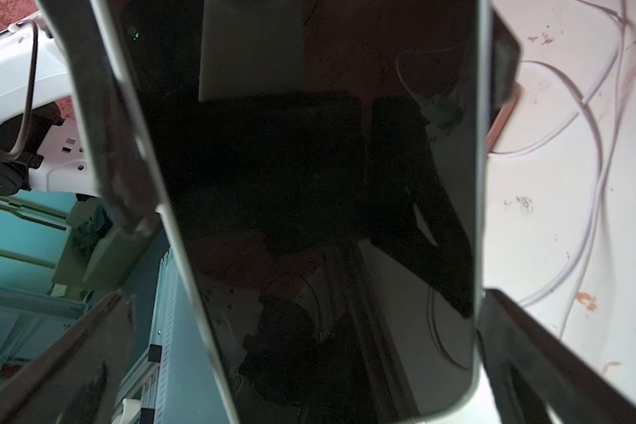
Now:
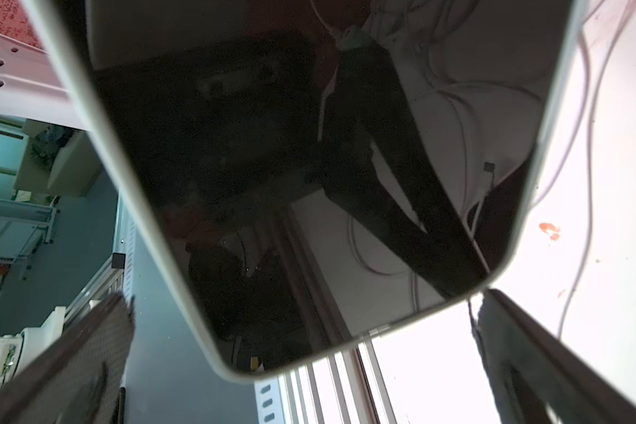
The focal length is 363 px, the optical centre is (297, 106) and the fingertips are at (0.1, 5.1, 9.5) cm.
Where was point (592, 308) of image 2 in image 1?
out of view
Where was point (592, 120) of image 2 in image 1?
[607, 188]
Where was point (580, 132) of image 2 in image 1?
[599, 200]
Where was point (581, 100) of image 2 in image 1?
[597, 171]
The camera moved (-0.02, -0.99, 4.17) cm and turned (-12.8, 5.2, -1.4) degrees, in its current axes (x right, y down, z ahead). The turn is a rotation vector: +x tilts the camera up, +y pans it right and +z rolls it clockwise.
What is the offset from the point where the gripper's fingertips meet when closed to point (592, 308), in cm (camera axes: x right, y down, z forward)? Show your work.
In image 1: out of view, so can't triangulate
Estimated depth ≈ 21.4 cm
Right of the camera ≈ 17.5 cm
Down from the camera ≈ 11.1 cm
Offset = (right, down, depth) − fingertips = (17.5, 11.1, 21.4) − (0.1, 5.1, 9.5) = (17.4, 6.0, 11.9) cm
Between the fingers? no
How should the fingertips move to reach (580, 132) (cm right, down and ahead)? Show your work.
In image 1: (599, 200)
Lens distortion: small
Corrected for the turn = (599, 200) rotated by (12.8, -5.2, 1.4) degrees = (538, 120)
Shift in x = 538 − 580 = -42 px
Pixels from centre = 538 − 297 = 241 px
Depth = (focal length × move right − pixels from centre × move ahead) ÷ shift = (363 × (-0.02) − 241 × 4.17) ÷ (-42) = (-7.26 − 1004.97) ÷ (-42) = -1012.23 ÷ (-42) = 24.1 cm
Right of the camera = (x − centre x) × depth ÷ focal length = (580 − 297) × 24.1 ÷ 363 = 18.8 cm
Down from the camera = (y − centre y) × depth ÷ focal length = (132 − 106) × 24.1 ÷ 363 = 1.7 cm
Offset = (right, down, depth) − fingertips = (18.8, 1.7, 24.1) − (0.1, 5.1, 9.5) = (18.7, -3.4, 14.6) cm
Between the fingers? no
